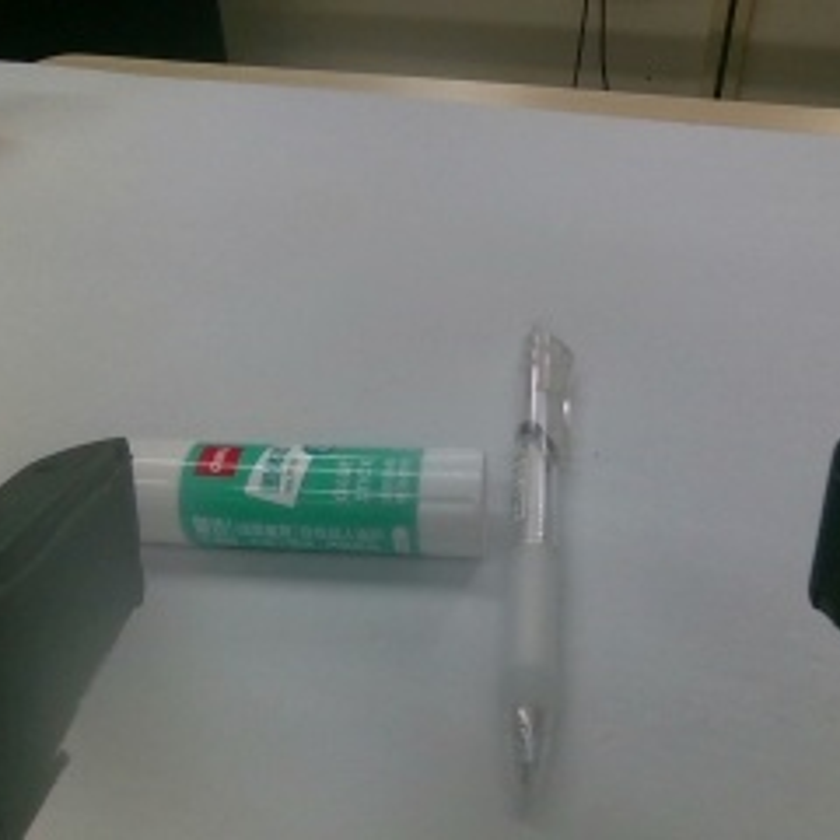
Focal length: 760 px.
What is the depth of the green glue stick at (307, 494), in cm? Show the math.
Physical size: about 2.5 cm
Endpoints: (305, 552), (309, 447)
Size in the image = sqrt((309 - 305)^2 + (552 - 447)^2) = 105 px
Distance = focal length * physical size / size in the image = 760 * 2.5 / 105 = 18.1 cm
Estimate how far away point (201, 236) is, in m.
0.328
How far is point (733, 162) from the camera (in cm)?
33.9
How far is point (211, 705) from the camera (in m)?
0.158
